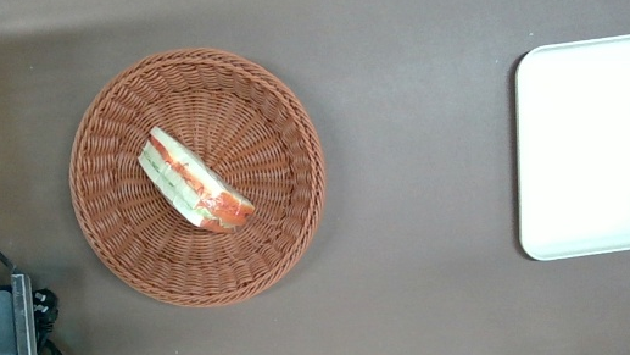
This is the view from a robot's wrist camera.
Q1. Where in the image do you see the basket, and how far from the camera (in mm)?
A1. column 113, row 239, 569 mm

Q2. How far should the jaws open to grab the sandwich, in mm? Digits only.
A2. 53

